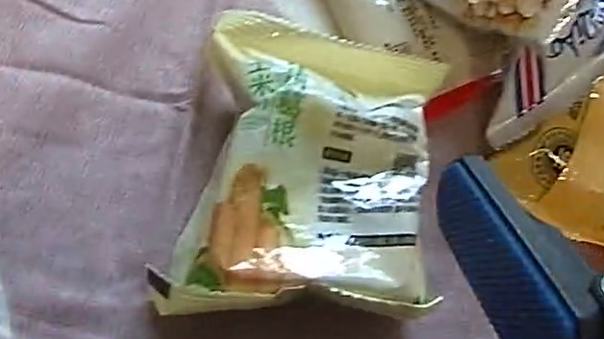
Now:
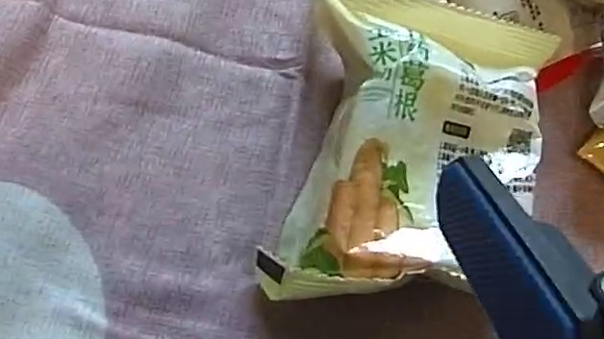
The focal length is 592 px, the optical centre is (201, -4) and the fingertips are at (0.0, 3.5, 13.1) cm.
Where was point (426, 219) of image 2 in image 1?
[306, 239]
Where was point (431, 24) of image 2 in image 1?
[315, 57]
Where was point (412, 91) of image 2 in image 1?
[289, 119]
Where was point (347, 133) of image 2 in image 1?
[228, 160]
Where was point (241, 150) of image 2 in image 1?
[135, 177]
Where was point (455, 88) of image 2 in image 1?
[332, 116]
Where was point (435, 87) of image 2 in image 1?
[313, 115]
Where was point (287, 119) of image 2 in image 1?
[177, 148]
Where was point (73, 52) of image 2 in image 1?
out of view
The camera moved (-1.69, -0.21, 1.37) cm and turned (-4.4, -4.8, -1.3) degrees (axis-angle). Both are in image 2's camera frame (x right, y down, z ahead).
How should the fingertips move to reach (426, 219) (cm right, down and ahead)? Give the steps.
Same point in image 1: (306, 239)
Lens distortion: too large to triangulate
Depth by eye ≈ 12.8 cm
Right of the camera ≈ 5.4 cm
Down from the camera ≈ 5.4 cm
Offset = (right, down, depth) − fingertips = (5.4, 5.4, 12.8) − (0.0, 3.5, 13.1) = (5.4, 1.9, -0.3) cm
Would closing now pinch that exact spot? no
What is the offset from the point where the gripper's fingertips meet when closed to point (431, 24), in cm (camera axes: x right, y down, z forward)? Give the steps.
Same point in image 1: (315, 57)
Lens distortion: too large to triangulate
Depth by eye ≈ 15.6 cm
Right of the camera ≈ 6.4 cm
Down from the camera ≈ 0.8 cm
Offset = (right, down, depth) − fingertips = (6.4, 0.8, 15.6) − (0.0, 3.5, 13.1) = (6.4, -2.7, 2.5) cm
Would closing now pinch that exact spot? no
